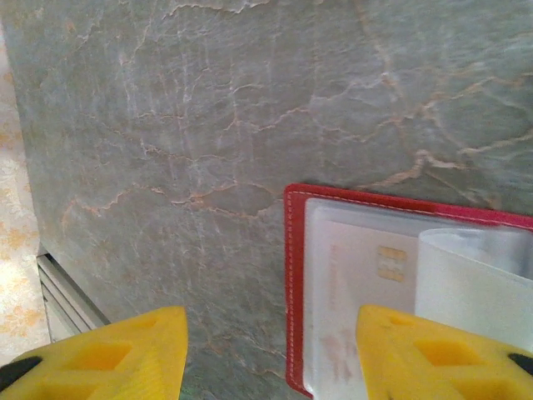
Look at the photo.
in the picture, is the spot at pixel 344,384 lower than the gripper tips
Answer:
yes
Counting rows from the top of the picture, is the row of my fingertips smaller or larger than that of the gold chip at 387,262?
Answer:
larger
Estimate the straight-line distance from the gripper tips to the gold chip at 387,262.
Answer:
approximately 5.1 centimeters
